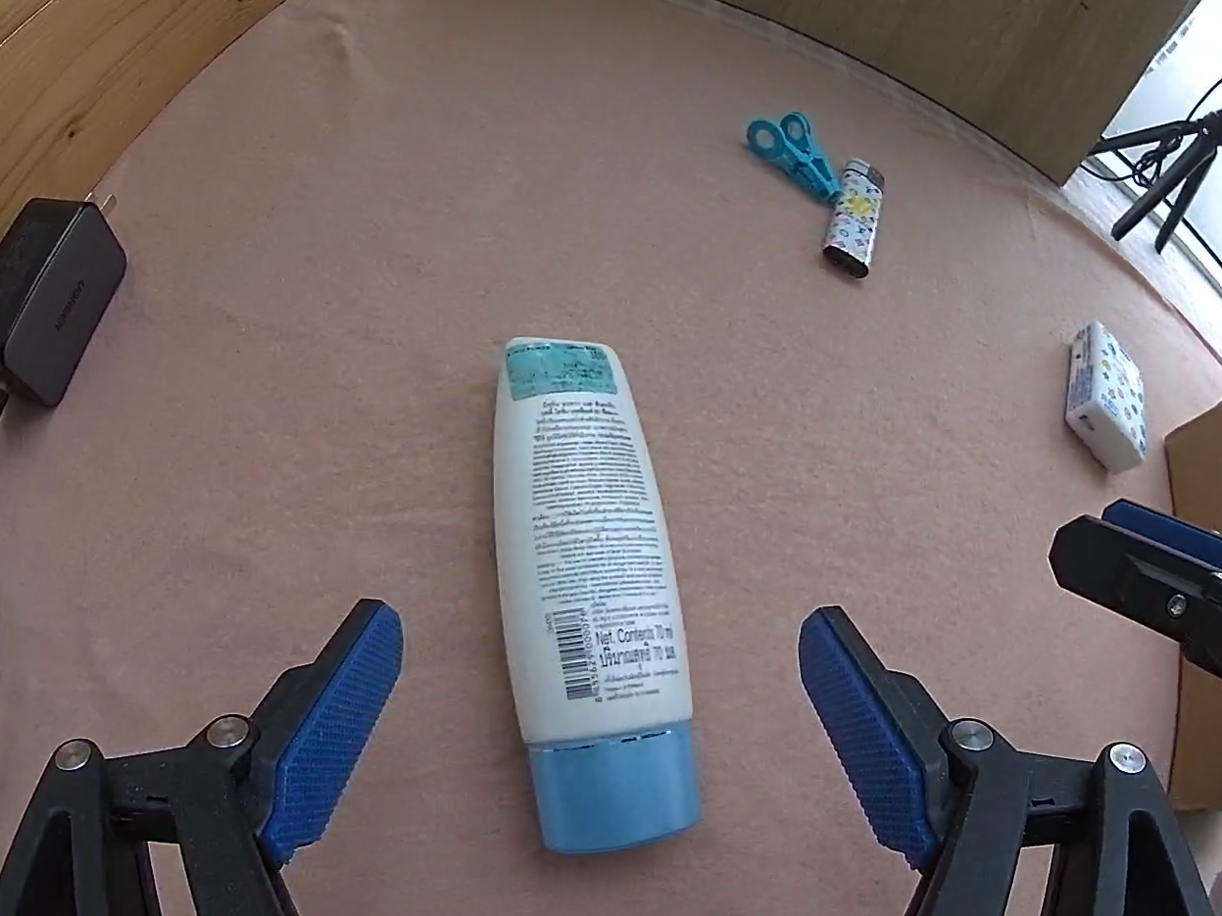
In this image, is the white lotion tube narrower than 2.1 centimetres? True or false? Answer: False.
Tell which is farther away: the white lotion tube or the pink cloth. Answer: pink cloth
